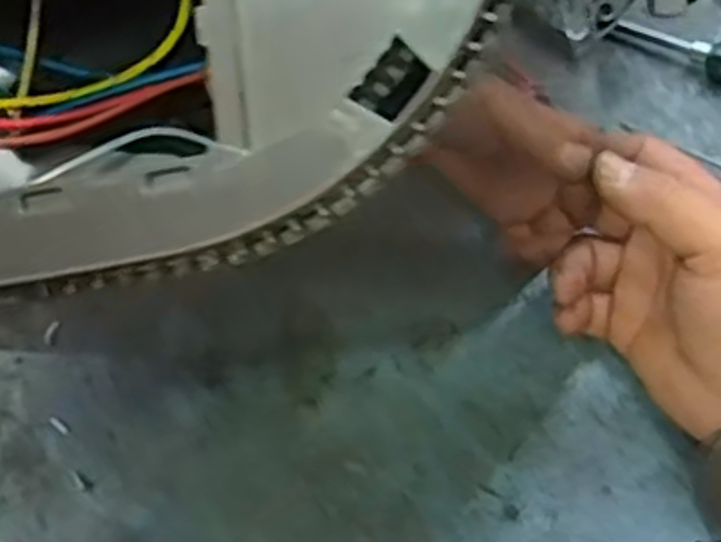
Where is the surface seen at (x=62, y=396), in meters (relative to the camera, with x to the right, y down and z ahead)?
(-0.143, 0.061, 0.515)

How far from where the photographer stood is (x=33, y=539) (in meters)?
0.484

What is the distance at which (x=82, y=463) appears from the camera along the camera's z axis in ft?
1.643

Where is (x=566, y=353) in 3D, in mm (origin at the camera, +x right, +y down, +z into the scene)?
(102, 41, 491)

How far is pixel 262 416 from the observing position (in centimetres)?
49.6

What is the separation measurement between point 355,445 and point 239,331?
0.084 m

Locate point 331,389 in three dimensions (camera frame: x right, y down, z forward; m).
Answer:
(-0.013, 0.058, 0.498)

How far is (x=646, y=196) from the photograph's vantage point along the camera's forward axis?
1.299ft

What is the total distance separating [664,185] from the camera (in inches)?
15.61

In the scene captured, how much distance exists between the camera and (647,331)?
17.26 inches

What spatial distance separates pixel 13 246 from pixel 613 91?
0.434 m

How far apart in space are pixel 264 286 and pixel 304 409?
0.065 metres

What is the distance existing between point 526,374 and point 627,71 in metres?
0.206

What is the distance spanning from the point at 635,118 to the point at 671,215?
0.185 m

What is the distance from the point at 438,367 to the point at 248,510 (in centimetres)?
11.1

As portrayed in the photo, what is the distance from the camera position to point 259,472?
18.92 inches

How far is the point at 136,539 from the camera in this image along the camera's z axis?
1.552 feet

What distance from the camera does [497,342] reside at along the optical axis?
0.502m
